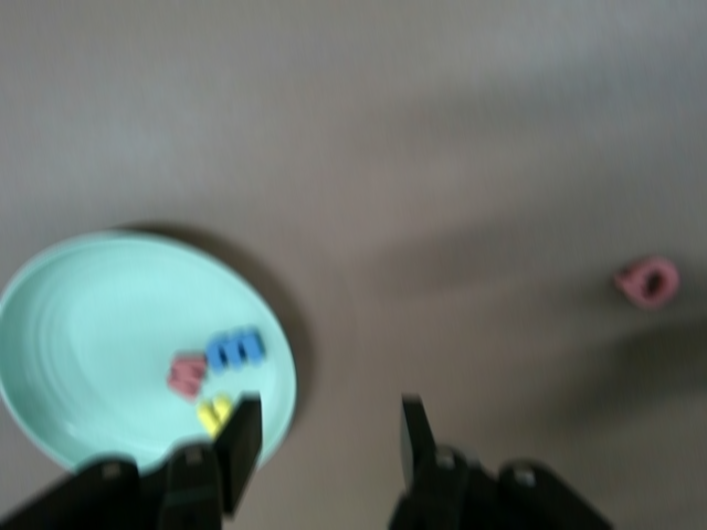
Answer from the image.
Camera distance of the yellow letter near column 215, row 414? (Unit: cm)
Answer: About 31.7 cm from the camera.
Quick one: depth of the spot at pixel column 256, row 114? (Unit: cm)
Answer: About 25.8 cm from the camera.
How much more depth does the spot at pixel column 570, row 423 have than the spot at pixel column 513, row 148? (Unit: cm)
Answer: Around 6.7 cm, I think.
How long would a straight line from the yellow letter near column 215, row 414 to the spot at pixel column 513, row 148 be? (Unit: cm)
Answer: Roughly 27.8 cm.
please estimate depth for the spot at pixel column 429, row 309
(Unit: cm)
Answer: 30.0 cm, roughly.
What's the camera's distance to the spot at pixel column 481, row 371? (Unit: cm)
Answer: 31.6 cm, roughly.
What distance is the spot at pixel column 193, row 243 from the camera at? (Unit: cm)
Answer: 28.2 cm, roughly.
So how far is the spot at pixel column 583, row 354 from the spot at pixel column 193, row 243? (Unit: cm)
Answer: Somewhere around 28.8 cm.
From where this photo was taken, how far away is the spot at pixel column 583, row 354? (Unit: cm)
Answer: About 31.4 cm from the camera.
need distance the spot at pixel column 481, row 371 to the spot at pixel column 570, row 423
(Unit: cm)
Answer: Approximately 8.9 cm.
